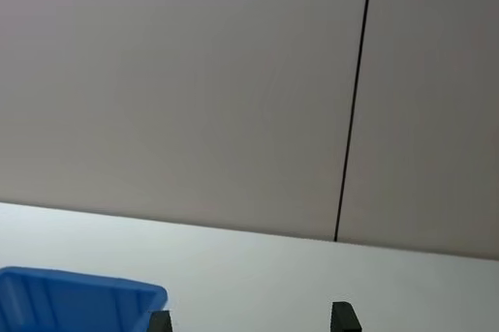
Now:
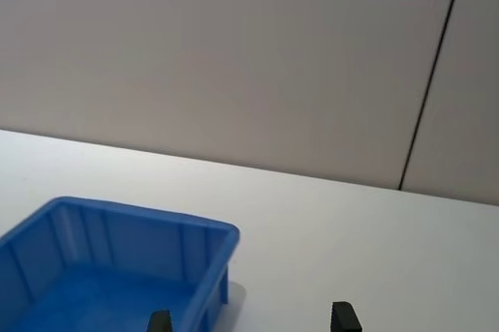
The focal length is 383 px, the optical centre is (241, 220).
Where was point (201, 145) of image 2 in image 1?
[151, 207]
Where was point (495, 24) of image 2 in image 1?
[391, 99]
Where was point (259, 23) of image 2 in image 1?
[194, 101]
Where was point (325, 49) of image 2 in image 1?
[253, 121]
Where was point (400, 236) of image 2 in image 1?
[329, 285]
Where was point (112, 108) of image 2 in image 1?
[68, 177]
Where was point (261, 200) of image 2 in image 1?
[204, 258]
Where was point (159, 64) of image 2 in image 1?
[108, 137]
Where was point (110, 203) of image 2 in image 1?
[52, 272]
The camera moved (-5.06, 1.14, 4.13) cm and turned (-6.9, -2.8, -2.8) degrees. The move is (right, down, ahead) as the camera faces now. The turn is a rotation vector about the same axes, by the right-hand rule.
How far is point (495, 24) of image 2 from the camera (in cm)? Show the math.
Match in image 1: (391, 99)
Lens distortion: small
Corrected for the turn = (391, 99) rotated by (6.9, 2.8, 2.8) degrees = (428, 51)
Disparity in x = 428 − 495 = -67 px
Pixels from centre = 428 − 241 = 187 px
Depth = (focal length × move right − pixels from centre × move ahead) ÷ disparity = (383 × (-5.06) − 187 × 4.13) ÷ (-67) = (-1937.98 − 772.31) ÷ (-67) = -2710.29 ÷ (-67) = 40.5 cm
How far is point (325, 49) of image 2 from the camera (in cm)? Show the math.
Match in image 1: (253, 121)
Lens distortion: small
Corrected for the turn = (253, 121) rotated by (6.9, 2.8, 2.8) degrees = (279, 71)
Disparity in x = 279 − 325 = -46 px
Pixels from centre = 279 − 241 = 38 px
Depth = (focal length × move right − pixels from centre × move ahead) ÷ disparity = (383 × (-5.06) − 38 × 4.13) ÷ (-46) = (-1937.98 − 156.94) ÷ (-46) = -2094.92 ÷ (-46) = 45.5 cm
